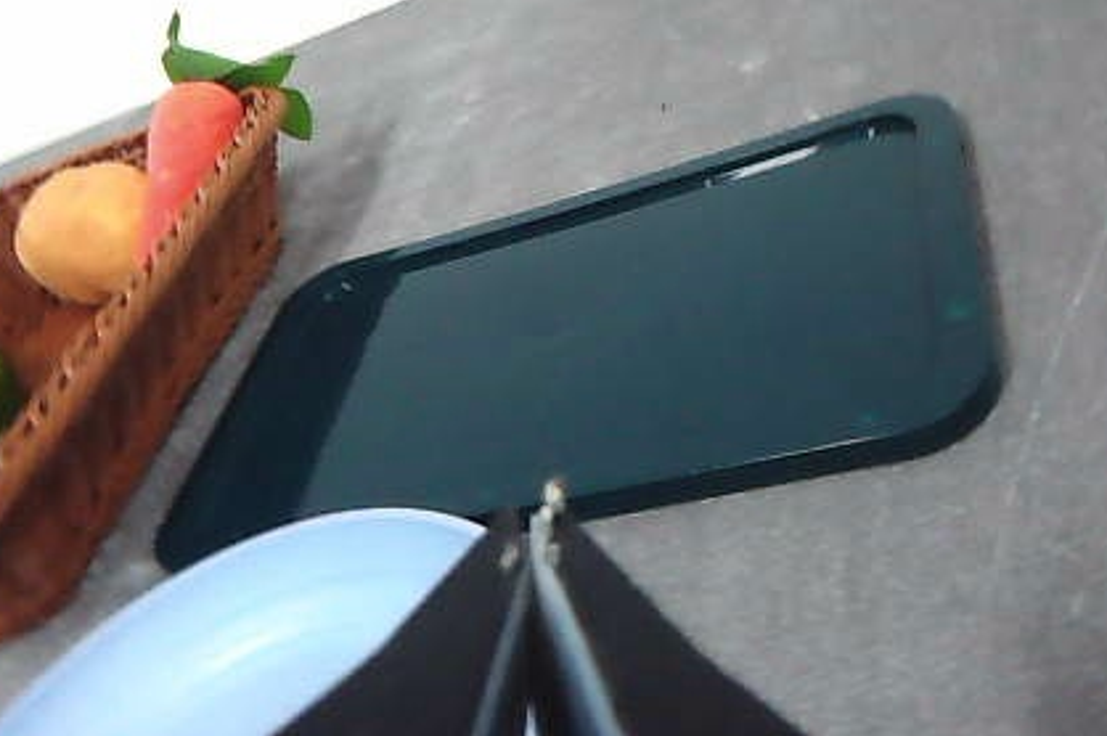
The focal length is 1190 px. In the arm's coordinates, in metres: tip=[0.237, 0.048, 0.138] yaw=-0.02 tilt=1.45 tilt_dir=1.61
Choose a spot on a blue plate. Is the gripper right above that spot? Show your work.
Blue plate: pixel (234, 644)
Going straight down, the gripper lands: below the image
Gap right in the image ≈ -0.139 m
Gap up in the image ≈ 0.152 m
Image right, in the arm's axes = (cos(yaw), sin(yaw)) = (cos(-0.02), sin(-0.02)) = (1.000, -0.020)
Image up, in the arm's axes = (-sin(yaw), cos(yaw)) = (0.020, 1.000)
Move = gap right × image right + gap up × image up = -0.139 × (1.000, -0.020) + 0.152 × (0.020, 1.000) = (-0.136, 0.155) m
New position = tip + move = (0.237, 0.048) + (-0.136, 0.155) = (0.101, 0.203) m
Length of the move = √((-0.136)² + 0.155²) = 0.206 m
Lined up (within 0.02 m)? 0.206 ≥ 0.02, so no
